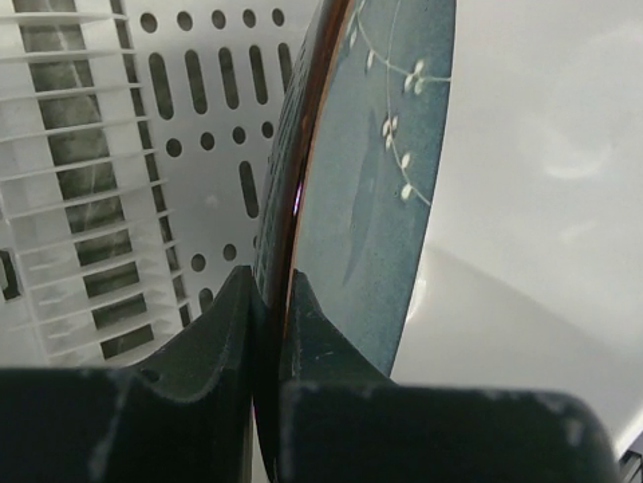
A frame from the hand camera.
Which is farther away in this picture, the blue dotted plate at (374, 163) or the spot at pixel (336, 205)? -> the blue dotted plate at (374, 163)
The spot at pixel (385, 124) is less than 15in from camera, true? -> yes
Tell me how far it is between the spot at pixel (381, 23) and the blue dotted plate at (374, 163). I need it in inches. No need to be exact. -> 2in
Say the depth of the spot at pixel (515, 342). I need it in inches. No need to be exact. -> 12in
